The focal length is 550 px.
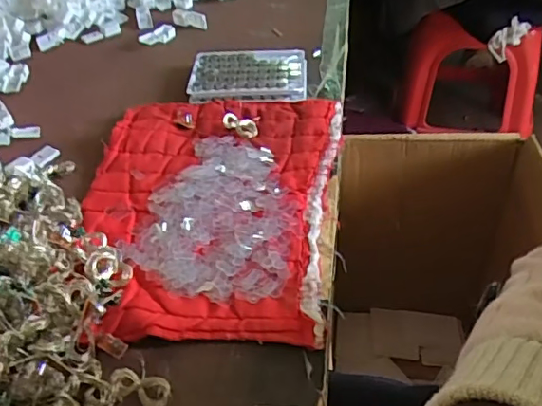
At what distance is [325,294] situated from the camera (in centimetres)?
41.3

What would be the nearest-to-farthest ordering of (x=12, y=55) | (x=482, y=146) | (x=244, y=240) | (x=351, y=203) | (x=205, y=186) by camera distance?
(x=244, y=240) → (x=205, y=186) → (x=12, y=55) → (x=482, y=146) → (x=351, y=203)

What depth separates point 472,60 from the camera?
167.0 centimetres

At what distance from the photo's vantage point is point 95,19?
80.5 cm

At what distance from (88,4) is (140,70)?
19.9 centimetres

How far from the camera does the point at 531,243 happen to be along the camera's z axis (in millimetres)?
1080

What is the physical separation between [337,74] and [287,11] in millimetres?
195

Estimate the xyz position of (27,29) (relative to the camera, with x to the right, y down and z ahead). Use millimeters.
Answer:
(-343, -244, 767)

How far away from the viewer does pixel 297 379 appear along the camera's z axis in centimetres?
36.0

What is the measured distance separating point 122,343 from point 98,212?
15.0cm

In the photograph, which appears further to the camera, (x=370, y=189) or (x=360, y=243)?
(x=360, y=243)

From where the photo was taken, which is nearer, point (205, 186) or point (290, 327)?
point (290, 327)

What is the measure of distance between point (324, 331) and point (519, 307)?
13.4cm

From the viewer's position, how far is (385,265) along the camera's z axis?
1.143 m

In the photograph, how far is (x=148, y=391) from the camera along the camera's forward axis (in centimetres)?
35.4

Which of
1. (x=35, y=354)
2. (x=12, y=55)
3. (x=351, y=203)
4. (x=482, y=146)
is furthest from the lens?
(x=351, y=203)

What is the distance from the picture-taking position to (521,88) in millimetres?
1364

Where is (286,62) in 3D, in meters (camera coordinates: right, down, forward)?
(0.018, -0.165, 0.644)

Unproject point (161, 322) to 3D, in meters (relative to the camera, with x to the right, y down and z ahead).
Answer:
(-0.077, 0.085, 0.387)

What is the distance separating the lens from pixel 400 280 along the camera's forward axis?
1167 mm

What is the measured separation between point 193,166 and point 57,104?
0.811 ft

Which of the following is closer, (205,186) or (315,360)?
(315,360)

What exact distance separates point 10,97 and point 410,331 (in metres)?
0.940
